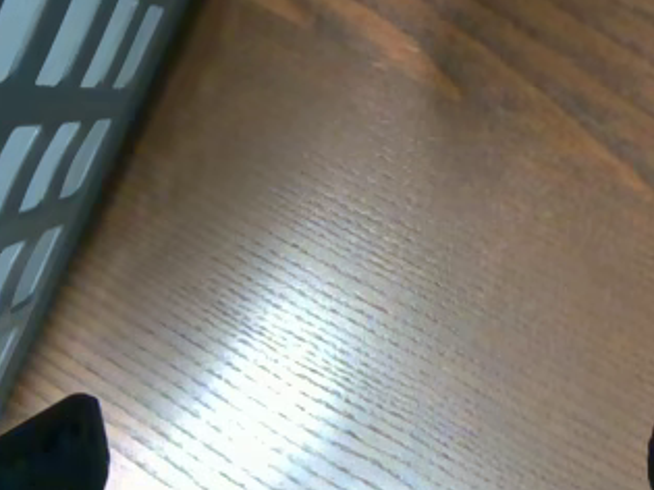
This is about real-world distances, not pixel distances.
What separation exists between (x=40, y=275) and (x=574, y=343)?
0.593 ft

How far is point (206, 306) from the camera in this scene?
258 millimetres

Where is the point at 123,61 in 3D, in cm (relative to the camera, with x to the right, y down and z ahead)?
(-5.7, -5.2, 19.0)

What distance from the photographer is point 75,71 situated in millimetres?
164

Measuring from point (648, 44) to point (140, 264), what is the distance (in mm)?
199

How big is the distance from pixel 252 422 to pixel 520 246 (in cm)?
12.0

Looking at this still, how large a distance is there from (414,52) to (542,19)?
0.046 meters

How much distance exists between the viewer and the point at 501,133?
0.231 m

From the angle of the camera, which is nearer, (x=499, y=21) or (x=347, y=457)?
(x=499, y=21)

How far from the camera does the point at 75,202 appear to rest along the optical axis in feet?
0.708

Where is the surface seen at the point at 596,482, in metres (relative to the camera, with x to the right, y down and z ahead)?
(0.098, 0.086, 0.244)

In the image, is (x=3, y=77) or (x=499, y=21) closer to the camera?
(x=3, y=77)

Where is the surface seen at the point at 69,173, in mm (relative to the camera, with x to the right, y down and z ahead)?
(-73, -21, 195)

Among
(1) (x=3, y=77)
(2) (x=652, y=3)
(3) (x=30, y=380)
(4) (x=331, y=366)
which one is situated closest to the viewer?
(1) (x=3, y=77)

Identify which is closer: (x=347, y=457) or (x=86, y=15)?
(x=86, y=15)

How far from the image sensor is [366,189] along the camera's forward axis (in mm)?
241

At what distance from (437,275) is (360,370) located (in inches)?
1.79

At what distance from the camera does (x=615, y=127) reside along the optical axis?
224 millimetres

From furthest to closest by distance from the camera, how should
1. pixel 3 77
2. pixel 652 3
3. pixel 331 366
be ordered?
pixel 331 366
pixel 652 3
pixel 3 77

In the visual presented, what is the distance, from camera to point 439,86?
0.760ft

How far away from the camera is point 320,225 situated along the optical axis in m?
0.246

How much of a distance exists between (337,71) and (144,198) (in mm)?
86

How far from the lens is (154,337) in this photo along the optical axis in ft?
0.863
